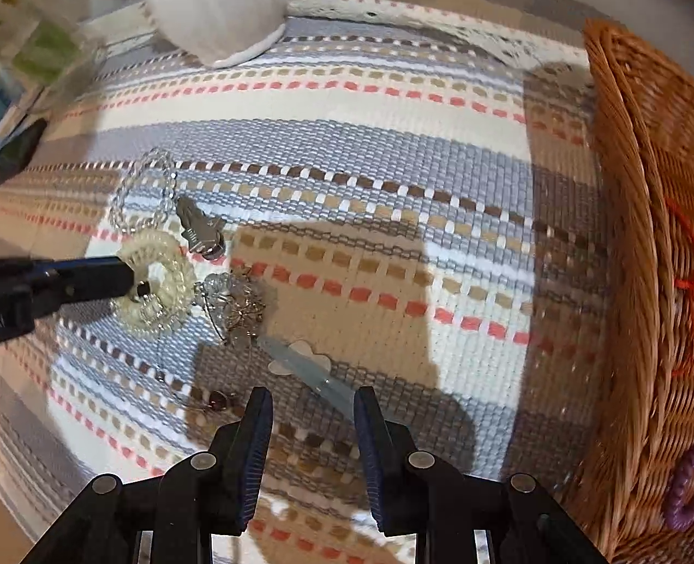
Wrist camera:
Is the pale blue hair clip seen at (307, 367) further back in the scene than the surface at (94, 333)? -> No
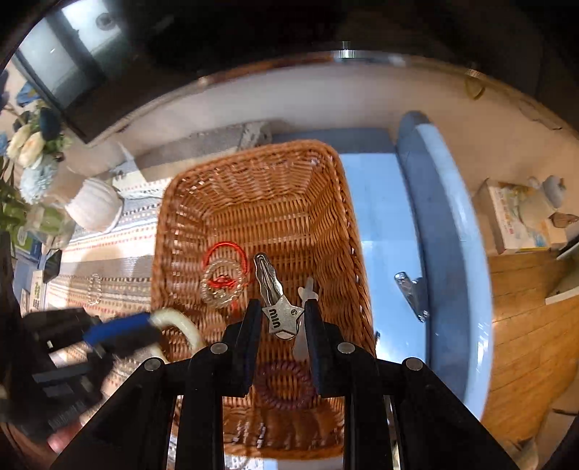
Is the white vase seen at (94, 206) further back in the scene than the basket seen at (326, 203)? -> Yes
